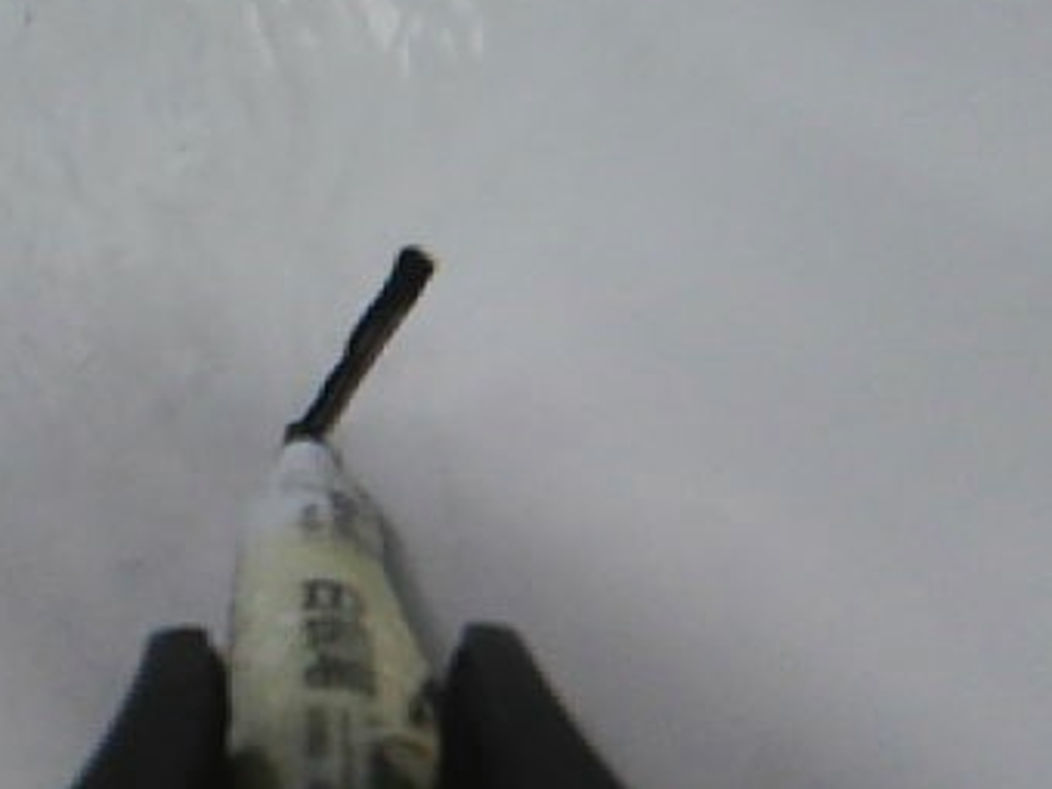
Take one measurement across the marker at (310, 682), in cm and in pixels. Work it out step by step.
Real span: about 1.4 cm
Endpoints: (230, 683), (428, 682)
Apparent span = sqrt((428 - 230)^2 + (683 - 682)^2) = 198 px
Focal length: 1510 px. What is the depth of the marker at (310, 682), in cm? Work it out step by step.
Distance = focal length * real span / apparent span = 1510 * 1.4 / 198 = 10.7 cm
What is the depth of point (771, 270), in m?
0.161
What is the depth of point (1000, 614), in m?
0.152
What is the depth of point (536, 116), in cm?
17.4
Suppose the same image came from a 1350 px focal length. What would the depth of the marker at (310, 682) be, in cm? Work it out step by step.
Distance = focal length * real span / apparent span = 1350 * 1.4 / 198 = 9.5 cm
